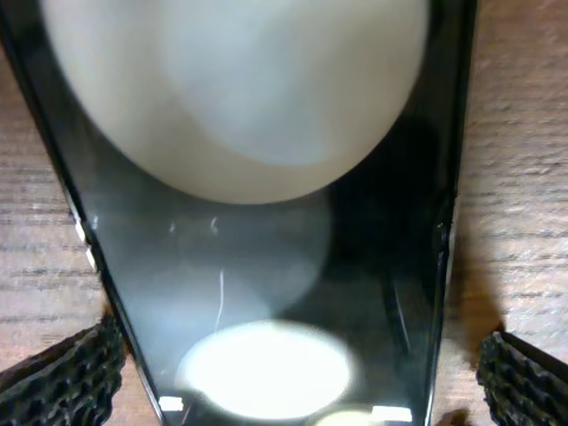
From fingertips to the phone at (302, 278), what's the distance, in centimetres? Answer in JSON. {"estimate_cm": 2.1}
